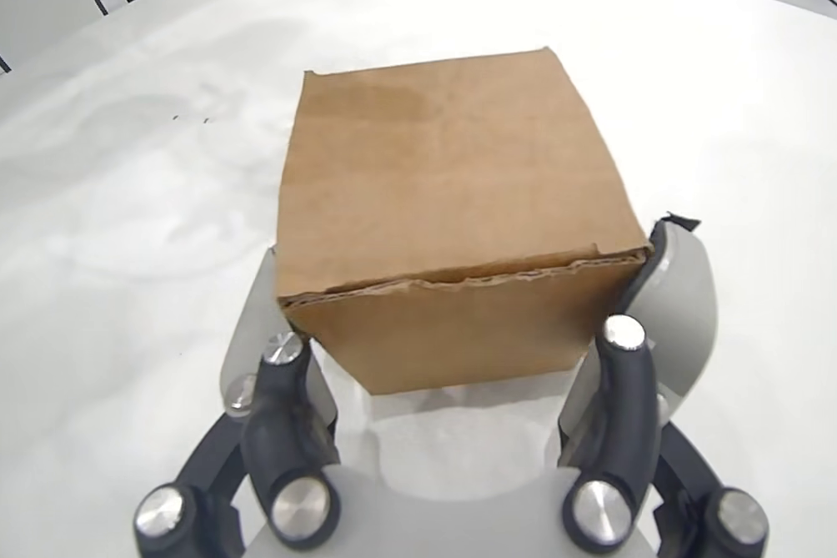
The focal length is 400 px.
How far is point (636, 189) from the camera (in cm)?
20.4
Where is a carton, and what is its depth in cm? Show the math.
Pixel: (448, 178)
Opposite edges: (277, 240), (630, 204)
Apparent size = sqrt((630 - 277)^2 + (240 - 204)^2) = 355 px
Real size ≈ 7.9 cm
Distance = focal length * real size / apparent size = 400 * 7.9 / 355 = 8.9 cm
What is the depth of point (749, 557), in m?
0.061
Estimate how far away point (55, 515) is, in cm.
14.0
